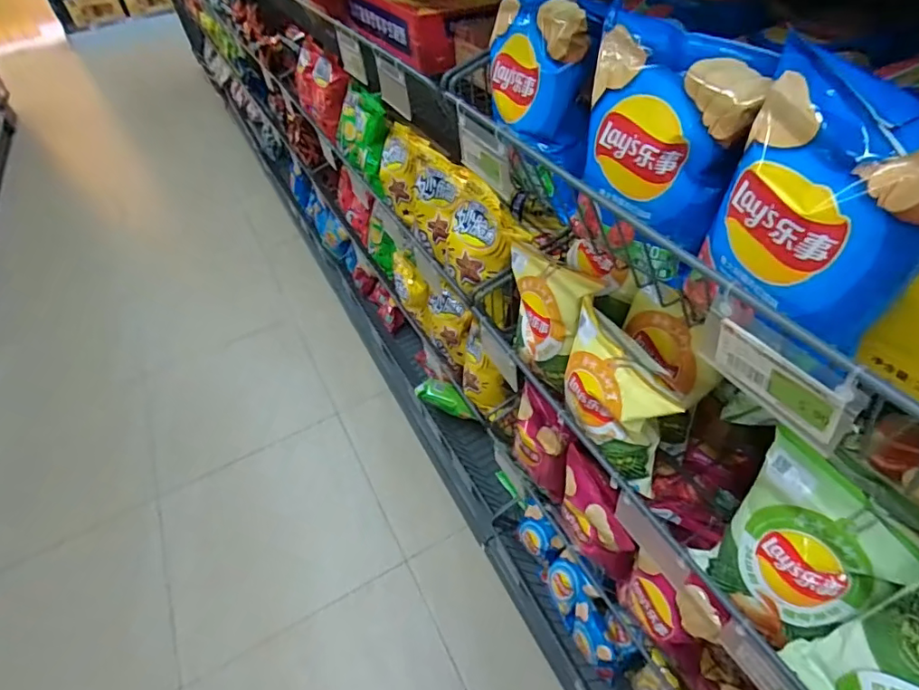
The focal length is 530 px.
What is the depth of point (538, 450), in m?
0.85
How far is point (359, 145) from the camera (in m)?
1.05
